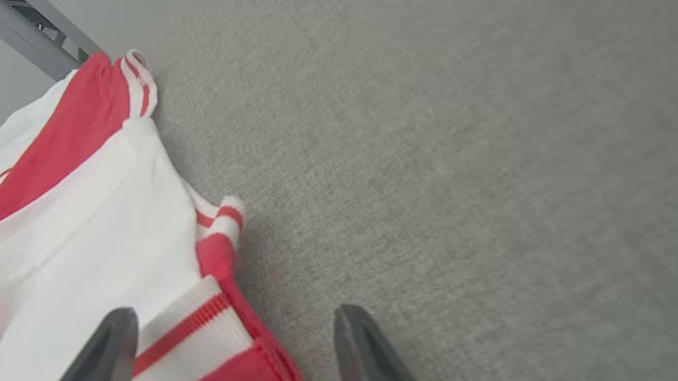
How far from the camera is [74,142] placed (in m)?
0.224

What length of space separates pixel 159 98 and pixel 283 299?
14.1 cm

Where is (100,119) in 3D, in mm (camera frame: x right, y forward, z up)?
(-115, 223, 36)

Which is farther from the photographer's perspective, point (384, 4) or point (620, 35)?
point (384, 4)

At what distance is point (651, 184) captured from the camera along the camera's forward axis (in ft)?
0.311

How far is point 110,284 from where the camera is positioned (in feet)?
0.472

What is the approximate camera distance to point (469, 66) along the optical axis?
0.427 feet

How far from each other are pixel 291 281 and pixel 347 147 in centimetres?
4.0

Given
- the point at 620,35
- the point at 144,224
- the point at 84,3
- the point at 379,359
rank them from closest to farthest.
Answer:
the point at 379,359
the point at 620,35
the point at 144,224
the point at 84,3

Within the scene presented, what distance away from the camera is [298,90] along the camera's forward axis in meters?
0.162

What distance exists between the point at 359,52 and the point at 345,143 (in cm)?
3.5

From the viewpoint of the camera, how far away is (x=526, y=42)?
0.125 m

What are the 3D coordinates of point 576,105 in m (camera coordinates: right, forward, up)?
(0.046, 0.110, 0.016)

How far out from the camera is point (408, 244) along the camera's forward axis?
0.111m

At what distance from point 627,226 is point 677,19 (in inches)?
1.75

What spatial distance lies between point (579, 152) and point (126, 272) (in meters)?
0.121

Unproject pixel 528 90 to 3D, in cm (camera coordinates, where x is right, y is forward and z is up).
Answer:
(3.9, 11.8, 2.1)

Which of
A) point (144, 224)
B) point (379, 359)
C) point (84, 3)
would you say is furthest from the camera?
point (84, 3)

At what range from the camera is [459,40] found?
0.448ft

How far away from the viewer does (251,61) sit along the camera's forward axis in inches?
7.47

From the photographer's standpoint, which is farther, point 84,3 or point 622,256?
point 84,3

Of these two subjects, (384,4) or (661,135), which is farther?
(384,4)

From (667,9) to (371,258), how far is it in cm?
7.5
